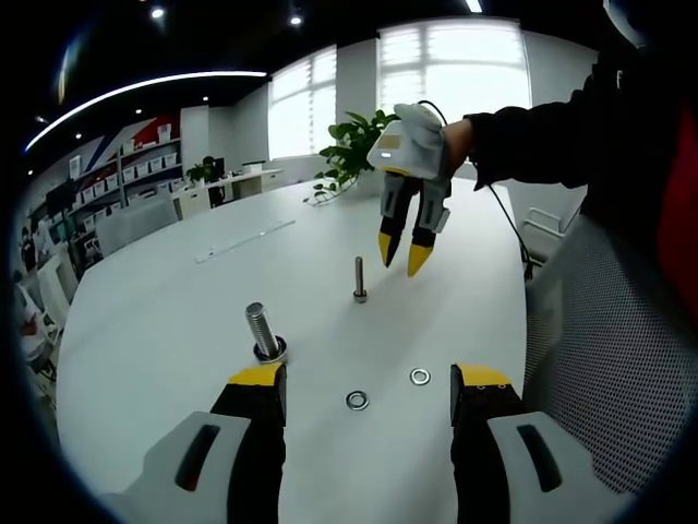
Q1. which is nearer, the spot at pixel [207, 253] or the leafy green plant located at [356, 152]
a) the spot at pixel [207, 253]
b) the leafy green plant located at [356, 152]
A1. a)

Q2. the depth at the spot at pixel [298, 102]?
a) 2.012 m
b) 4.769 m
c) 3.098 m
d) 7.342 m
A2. c)

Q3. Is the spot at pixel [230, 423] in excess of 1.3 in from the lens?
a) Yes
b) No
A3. a)

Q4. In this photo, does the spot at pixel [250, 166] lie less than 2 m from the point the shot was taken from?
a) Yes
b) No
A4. b)

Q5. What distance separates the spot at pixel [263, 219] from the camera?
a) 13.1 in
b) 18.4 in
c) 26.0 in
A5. c)

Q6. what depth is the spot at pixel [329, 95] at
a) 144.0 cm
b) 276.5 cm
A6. b)

